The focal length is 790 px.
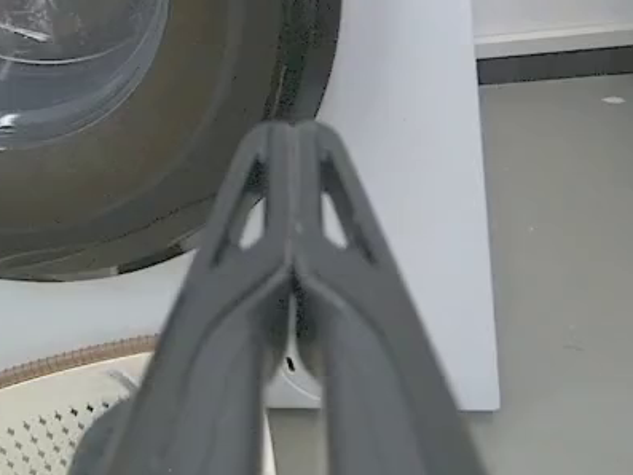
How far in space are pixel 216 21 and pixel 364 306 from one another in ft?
1.16

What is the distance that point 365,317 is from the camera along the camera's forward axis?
0.259ft

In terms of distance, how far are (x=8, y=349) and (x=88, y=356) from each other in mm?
119

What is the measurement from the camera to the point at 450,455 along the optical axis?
0.222 feet

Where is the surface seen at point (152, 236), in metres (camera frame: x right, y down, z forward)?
(-0.106, -0.001, 0.512)

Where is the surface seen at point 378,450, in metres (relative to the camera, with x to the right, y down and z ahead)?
(0.005, 0.017, 0.069)

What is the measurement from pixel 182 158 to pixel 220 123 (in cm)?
3.9

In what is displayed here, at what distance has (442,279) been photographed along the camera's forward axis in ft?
1.84

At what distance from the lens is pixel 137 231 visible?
0.51 m

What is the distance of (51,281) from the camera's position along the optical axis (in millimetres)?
558

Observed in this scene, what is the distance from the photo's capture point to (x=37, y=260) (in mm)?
542

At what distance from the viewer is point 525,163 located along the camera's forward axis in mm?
915

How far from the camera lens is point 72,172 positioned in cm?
50.5

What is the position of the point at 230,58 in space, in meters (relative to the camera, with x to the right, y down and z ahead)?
(-0.047, -0.098, 0.418)

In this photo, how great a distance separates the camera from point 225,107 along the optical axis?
44.1 centimetres
